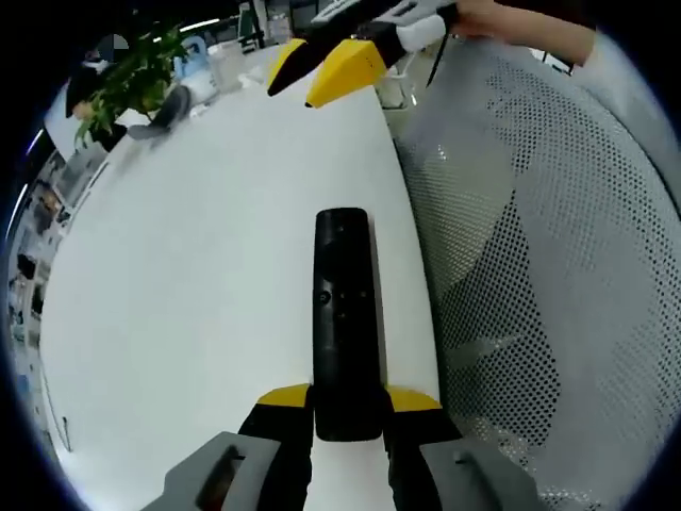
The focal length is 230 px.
(1) Compare the depth of the point at (372, 152) and the table at (192, 277); which is closer to the camera?
Solution: The table at (192, 277)
(2) What's the z-distance of the remote control at (346, 319) from the camera? (Unit: inches) Roughly is fine.
Solution: Approximately 5 in
(3) what is distance of the point at (286, 187) to the camera
(Unit: inches) Roughly is fine.
Solution: Approximately 7 in
(4) Where along the depth axis is the point at (277, 172), counting from the camera? (Unit: inches) Roughly is fine.
Solution: Approximately 8 in
(5) What's the z-distance of the point at (210, 247) from the camera? (Unit: inches) Roughly is fine.
Solution: Approximately 7 in
